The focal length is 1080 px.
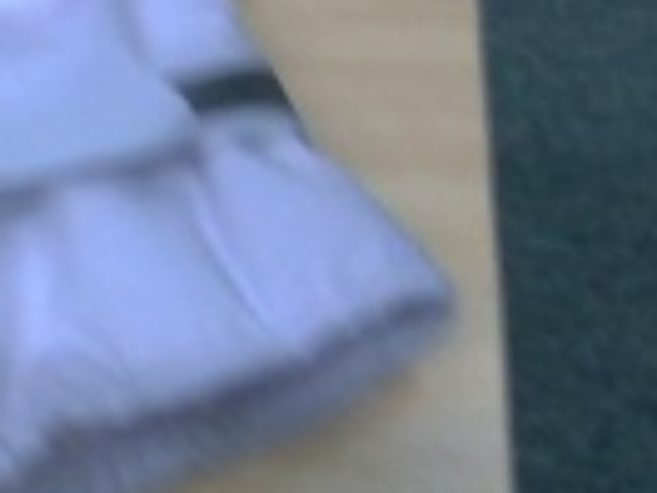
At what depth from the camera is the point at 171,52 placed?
0.777 ft

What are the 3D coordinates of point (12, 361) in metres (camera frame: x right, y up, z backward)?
(-0.058, -0.021, -0.193)

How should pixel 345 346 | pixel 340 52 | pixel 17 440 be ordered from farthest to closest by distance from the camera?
pixel 340 52 → pixel 345 346 → pixel 17 440

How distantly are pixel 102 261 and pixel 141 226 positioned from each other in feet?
0.035

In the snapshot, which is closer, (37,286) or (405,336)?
(37,286)

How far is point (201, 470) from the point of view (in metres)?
0.217

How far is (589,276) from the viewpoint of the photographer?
1.006 meters

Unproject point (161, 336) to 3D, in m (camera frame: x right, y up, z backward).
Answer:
(-0.030, -0.016, -0.192)

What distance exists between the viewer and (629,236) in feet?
3.403

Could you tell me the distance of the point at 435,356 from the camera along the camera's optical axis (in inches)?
9.44

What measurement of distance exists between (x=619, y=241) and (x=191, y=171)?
2.821 feet

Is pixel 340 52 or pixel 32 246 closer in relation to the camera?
pixel 32 246

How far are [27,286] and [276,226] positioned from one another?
0.049 metres

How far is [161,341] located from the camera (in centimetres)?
19.2

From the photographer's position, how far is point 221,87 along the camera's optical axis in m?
0.233

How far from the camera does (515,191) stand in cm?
105.6

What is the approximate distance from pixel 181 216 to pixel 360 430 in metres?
0.058
